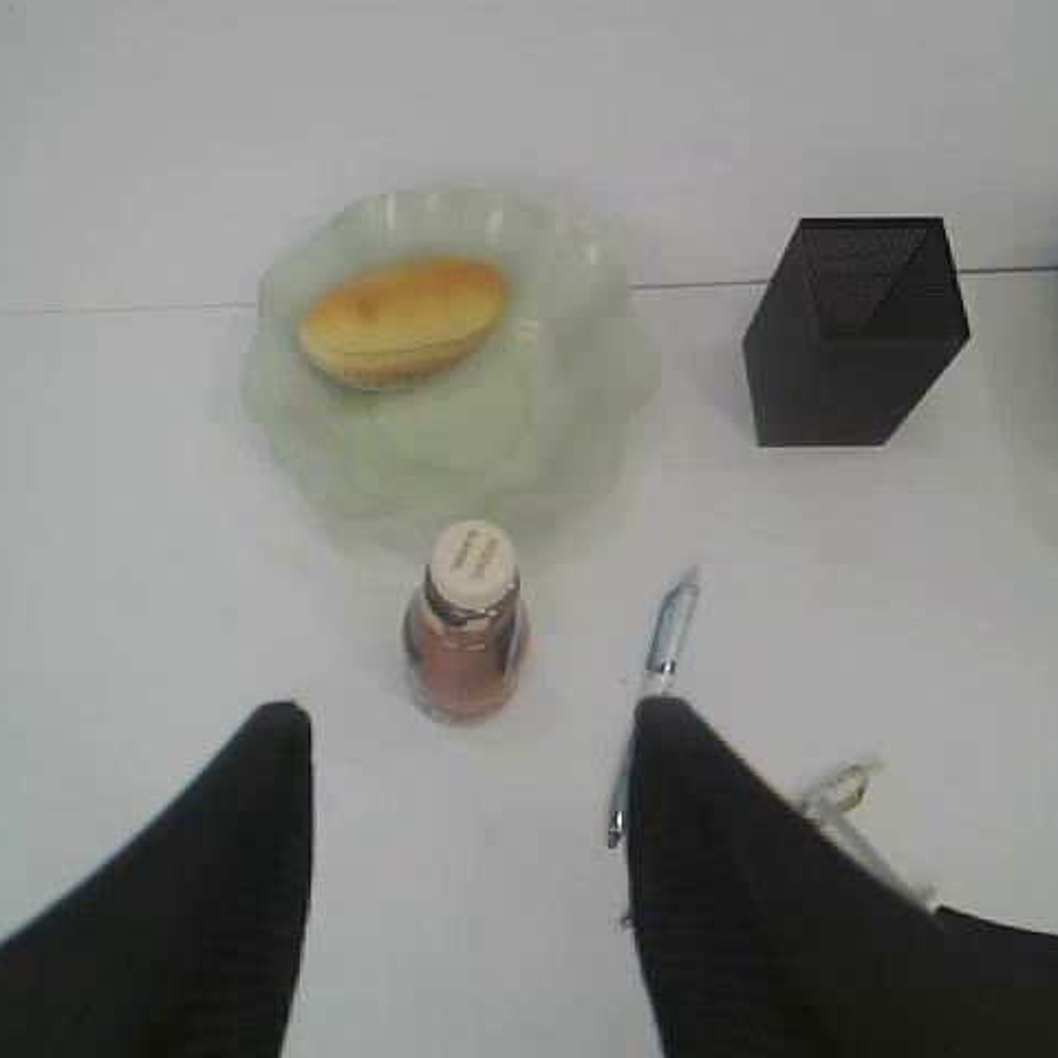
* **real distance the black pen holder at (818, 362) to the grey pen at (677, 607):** 140 millimeters
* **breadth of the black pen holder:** 118 millimeters
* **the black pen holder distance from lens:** 524 millimeters
